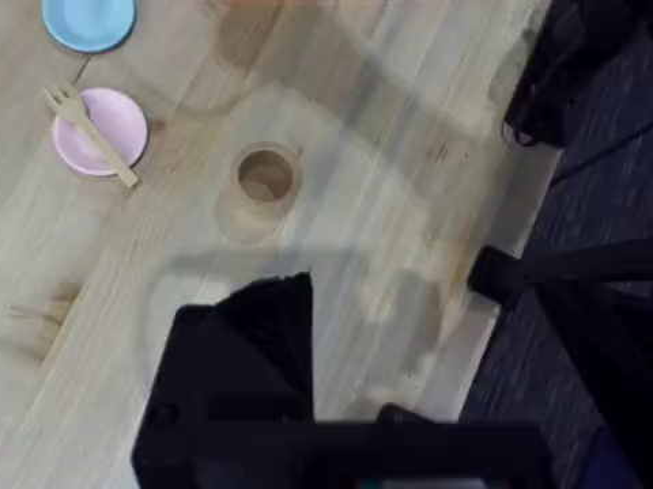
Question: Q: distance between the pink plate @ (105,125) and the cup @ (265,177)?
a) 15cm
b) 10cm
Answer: a

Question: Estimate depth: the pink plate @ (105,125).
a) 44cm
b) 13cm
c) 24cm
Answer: a

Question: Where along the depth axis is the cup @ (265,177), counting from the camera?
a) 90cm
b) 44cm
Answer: b

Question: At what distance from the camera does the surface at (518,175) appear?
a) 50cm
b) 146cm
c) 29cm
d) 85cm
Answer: a

